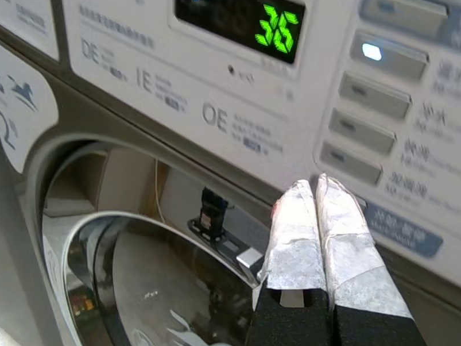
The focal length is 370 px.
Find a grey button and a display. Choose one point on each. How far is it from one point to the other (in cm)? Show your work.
Grey button: at (360, 131), depth ≈ 15.9 cm
Display: at (258, 22), depth ≈ 16.5 cm
Gap across the image ≈ 6.7 cm
Depth gap = 16.5 − 15.9 = 0.6 cm
Straight-line distance = √(gap across the image² + depth gap²) = √(6.7² + 0.6²) = 6.7 cm
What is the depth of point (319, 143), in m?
0.17
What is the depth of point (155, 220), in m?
0.30
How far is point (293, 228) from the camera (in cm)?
11.2
